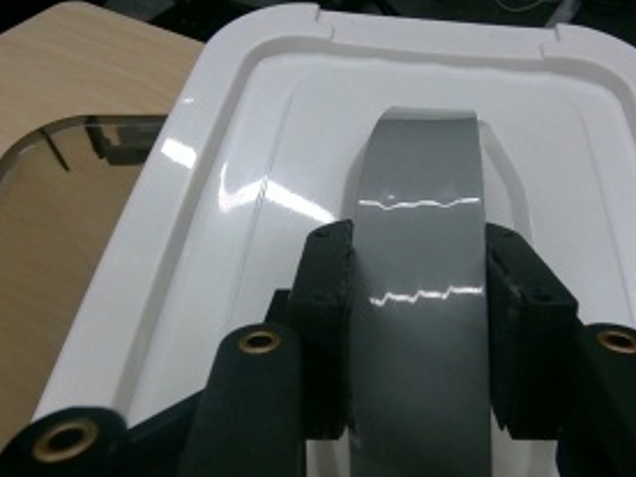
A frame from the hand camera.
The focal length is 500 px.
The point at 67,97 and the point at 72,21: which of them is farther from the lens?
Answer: The more distant is the point at 72,21.
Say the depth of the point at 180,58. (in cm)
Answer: Estimated at 52.3cm.
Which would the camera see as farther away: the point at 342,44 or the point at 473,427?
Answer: The point at 342,44, by depth.
